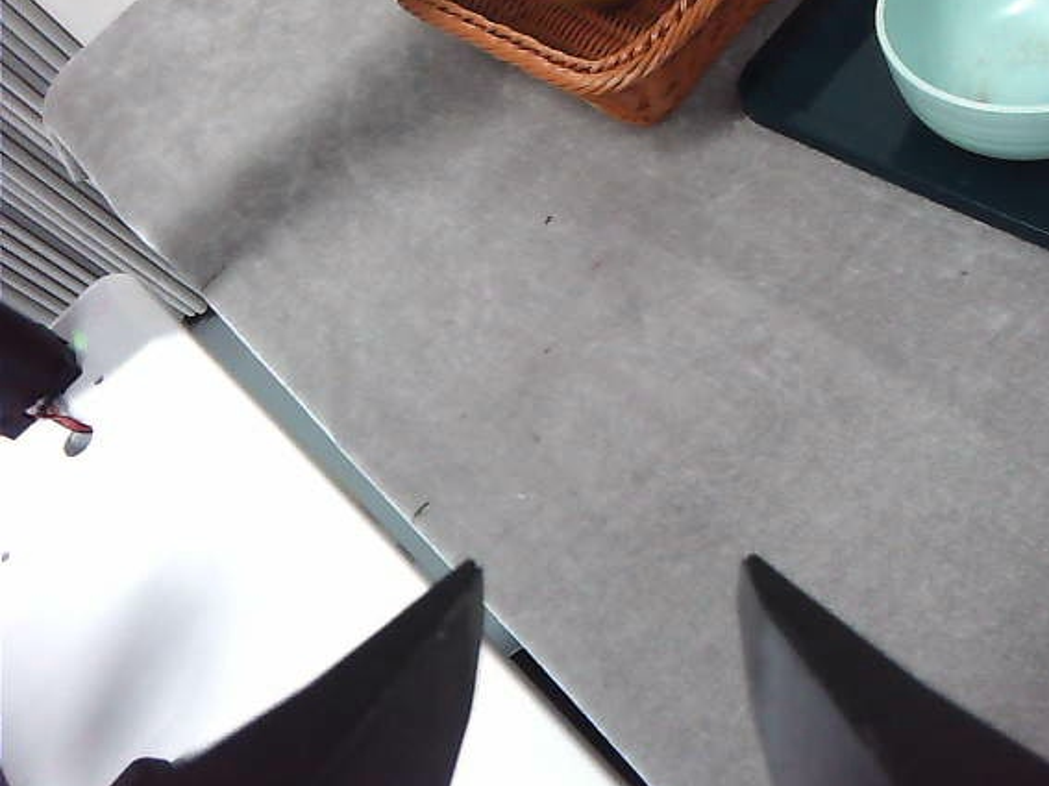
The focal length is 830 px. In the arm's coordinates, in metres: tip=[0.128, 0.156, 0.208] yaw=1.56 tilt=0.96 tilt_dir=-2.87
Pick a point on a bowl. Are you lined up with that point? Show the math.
Bowl: pixel (1027, 37)
Spot straight below the gripper: (819, 753)
Error right in the image ≈ 0.126 m
Error up in the image ≈ 0.281 m
Image right, in the arm's axes = (cos(yaw), sin(yaw)) = (cos(1.56), sin(1.56)) = (0.011, 1.000)
Image up, in the arm's axes = (-sin(yaw), cos(yaw)) = (-1.000, 0.011)
Move = error right * image right + error up * image up = 0.126 * (0.011, 1.000) + 0.281 * (-1.000, 0.011) = (-0.280, 0.129) m
Target = tip + move = (0.128, 0.156) + (-0.280, 0.129) = (-0.152, 0.285) m
Length of the move = sqrt((-0.280)^2 + 0.129^2) = 0.308 m
Lined up (within 0.02 m)? 0.308 >= 0.02, so no
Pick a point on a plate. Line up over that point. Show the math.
Plate: pixel (833, 102)
Spot straight below the gripper: (819, 753)
Error right in the image ≈ 0.042 m
Error up in the image ≈ 0.278 m
Image right, in the arm's axes = (cos(yaw), sin(yaw)) = (cos(1.56), sin(1.56)) = (0.011, 1.000)
Image up, in the arm's axes = (-sin(yaw), cos(yaw)) = (-1.000, 0.011)
Move = error right * image right + error up * image up = 0.042 * (0.011, 1.000) + 0.278 * (-1.000, 0.011) = (-0.278, 0.045) m
Target = tip + move = (0.128, 0.156) + (-0.278, 0.045) = (-0.150, 0.201) m
Length of the move = sqrt((-0.278)^2 + 0.045^2) = 0.282 m
Lined up before the move (within 0.02 m)? 0.282 >= 0.02, so no
